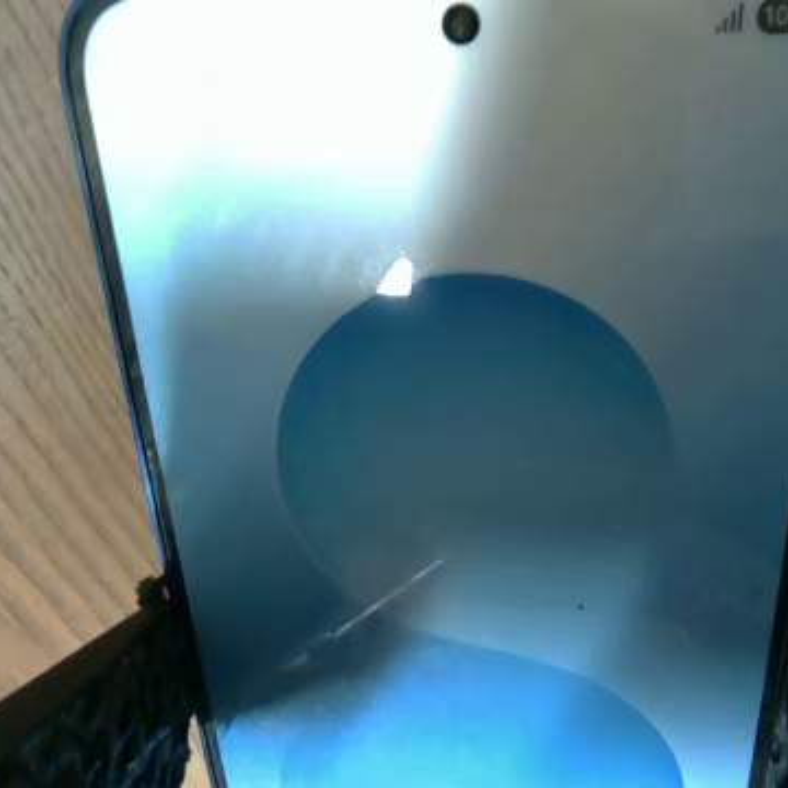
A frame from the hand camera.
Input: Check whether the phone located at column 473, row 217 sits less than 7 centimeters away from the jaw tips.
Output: yes
